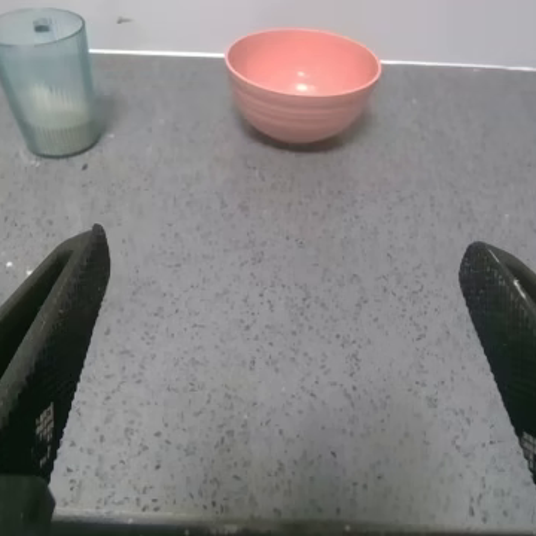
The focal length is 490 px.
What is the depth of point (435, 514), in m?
0.24
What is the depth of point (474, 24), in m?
0.59
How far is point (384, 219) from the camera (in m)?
0.41
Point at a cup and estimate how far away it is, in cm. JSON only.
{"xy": [43, 87], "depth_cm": 40.6}
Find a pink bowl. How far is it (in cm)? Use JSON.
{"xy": [304, 73], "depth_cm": 51.7}
